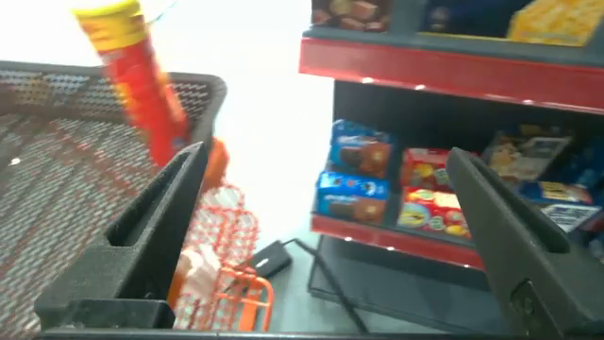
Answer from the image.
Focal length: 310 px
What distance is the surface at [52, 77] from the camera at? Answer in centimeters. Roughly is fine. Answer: The surface at [52, 77] sits about 42 centimeters away.
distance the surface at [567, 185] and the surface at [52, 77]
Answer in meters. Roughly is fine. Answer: Around 0.74 meters, point to point.
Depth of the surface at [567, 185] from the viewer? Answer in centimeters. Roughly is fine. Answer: Depth: 43 centimeters.
